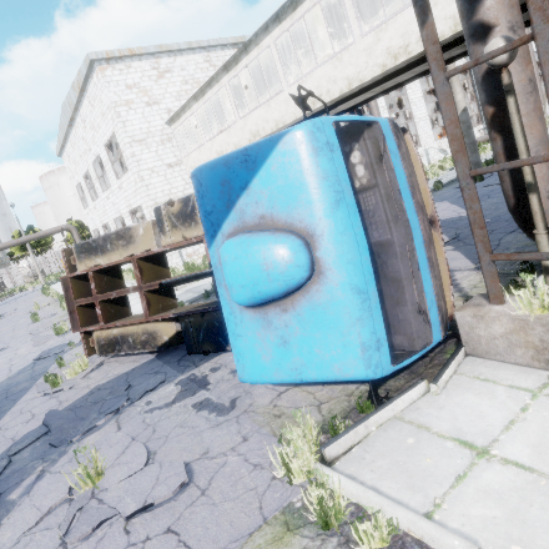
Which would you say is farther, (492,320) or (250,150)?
(492,320)

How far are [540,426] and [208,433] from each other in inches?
141

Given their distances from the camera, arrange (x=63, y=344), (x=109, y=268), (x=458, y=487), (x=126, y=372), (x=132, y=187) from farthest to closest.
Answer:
(x=132, y=187)
(x=63, y=344)
(x=109, y=268)
(x=126, y=372)
(x=458, y=487)

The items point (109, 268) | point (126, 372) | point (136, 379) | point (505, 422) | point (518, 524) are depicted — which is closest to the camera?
point (518, 524)

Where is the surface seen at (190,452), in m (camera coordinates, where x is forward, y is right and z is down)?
(5.01, -1.06, 2.17)

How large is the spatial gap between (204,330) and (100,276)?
3.10m

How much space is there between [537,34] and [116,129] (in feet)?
63.6

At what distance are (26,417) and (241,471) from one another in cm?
560

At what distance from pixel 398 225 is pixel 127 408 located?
17.0 feet

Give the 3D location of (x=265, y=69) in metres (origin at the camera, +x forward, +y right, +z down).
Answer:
(17.47, -0.48, -9.33)

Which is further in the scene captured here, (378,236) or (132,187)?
(132,187)

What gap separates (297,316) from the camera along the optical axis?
442 centimetres

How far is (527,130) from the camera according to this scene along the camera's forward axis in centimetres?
479

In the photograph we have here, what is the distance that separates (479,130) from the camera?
35.3 metres

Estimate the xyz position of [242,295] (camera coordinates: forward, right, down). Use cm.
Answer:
(437, -37, 21)

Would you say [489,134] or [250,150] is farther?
[489,134]

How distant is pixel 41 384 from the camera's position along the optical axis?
9.15m

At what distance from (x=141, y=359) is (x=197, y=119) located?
41.5ft

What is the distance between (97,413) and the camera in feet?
22.5

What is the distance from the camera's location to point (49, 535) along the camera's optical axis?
169 inches

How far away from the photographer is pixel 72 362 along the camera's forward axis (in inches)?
366

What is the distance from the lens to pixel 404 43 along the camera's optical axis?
9.11 meters

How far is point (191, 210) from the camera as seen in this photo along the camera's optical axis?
7.59 m
